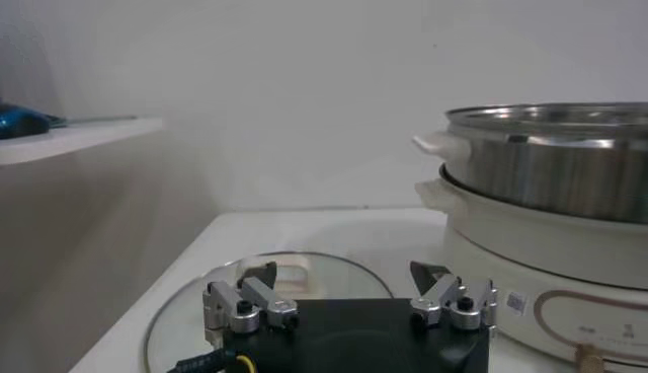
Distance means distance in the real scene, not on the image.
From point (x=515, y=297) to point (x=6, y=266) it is 106 centimetres.
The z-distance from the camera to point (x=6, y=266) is 79 centimetres.
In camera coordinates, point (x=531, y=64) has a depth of 63 centimetres.
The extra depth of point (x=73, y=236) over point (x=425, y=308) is 61 centimetres.
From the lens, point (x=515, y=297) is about 31 centimetres away.
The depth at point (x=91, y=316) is 82 centimetres.
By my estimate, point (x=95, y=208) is 74 centimetres from the camera.
